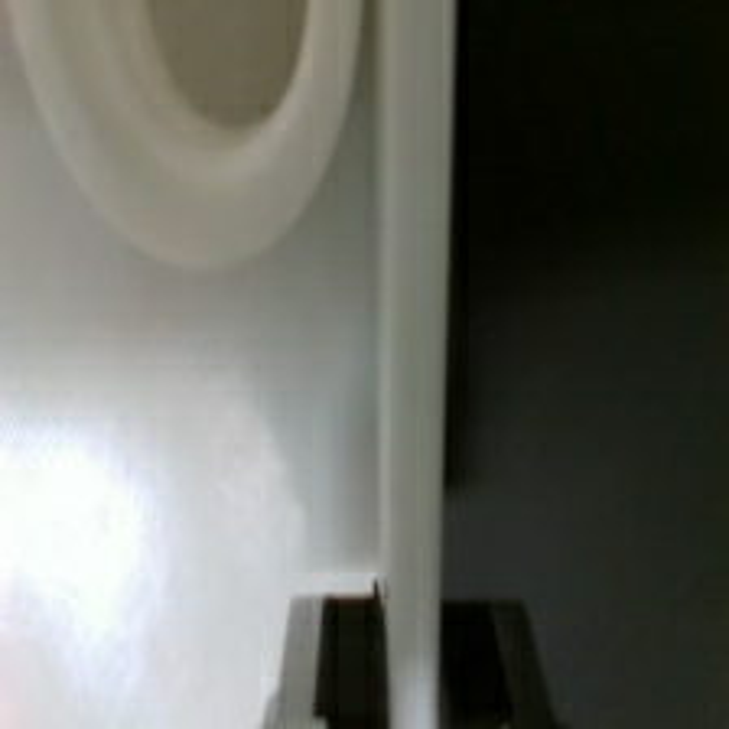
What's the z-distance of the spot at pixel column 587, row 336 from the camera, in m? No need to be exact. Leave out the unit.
0.10
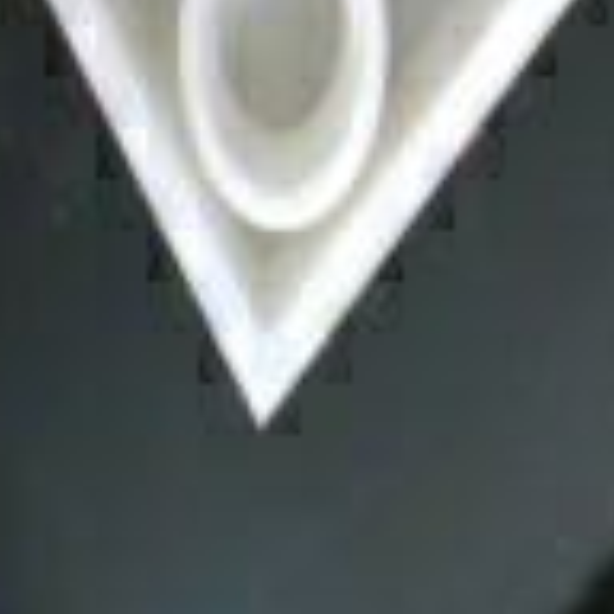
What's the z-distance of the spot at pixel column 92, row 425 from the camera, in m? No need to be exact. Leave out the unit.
0.19
